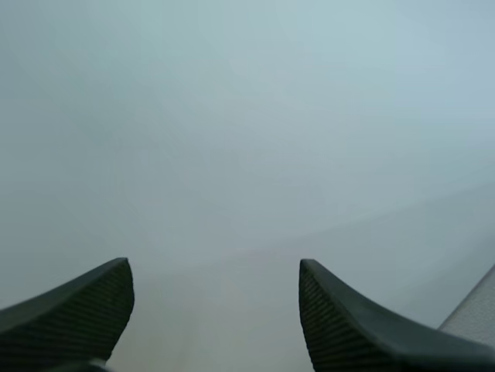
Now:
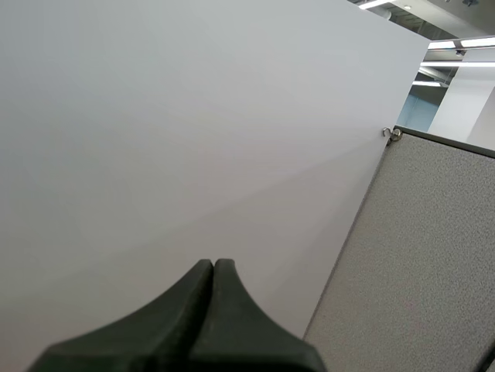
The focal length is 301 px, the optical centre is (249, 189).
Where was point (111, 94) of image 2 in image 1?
[227, 73]
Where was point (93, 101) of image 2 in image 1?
[203, 81]
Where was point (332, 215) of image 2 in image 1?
[468, 254]
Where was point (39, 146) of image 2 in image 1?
[131, 132]
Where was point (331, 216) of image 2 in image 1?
[466, 256]
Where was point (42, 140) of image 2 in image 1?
[137, 125]
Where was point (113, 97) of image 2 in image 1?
[228, 78]
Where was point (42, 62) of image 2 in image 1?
[150, 26]
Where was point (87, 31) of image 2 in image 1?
out of view
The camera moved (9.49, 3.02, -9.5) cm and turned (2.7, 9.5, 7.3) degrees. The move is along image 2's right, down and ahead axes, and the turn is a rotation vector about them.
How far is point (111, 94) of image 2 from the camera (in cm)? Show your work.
Match in image 1: (227, 73)
Lens distortion: small
Corrected for the turn = (227, 73) rotated by (-2.7, -9.5, -7.3) degrees = (163, 93)
Shift in x = 163 − 111 = 52 px
Pixels from centre = 163 − 249 = -86 px
Depth = (focal length × move right − pixels from centre × move ahead) / shift = (301 × 9.49 − (-86) × (-9.5)) / 52 = (2856.49 − 817) / 52 = 2039.49 / 52 = 39.2 cm
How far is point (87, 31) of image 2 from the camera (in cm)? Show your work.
Match in image 1: out of view, so can't triangulate
Depth by eye ≈ 35.3 cm
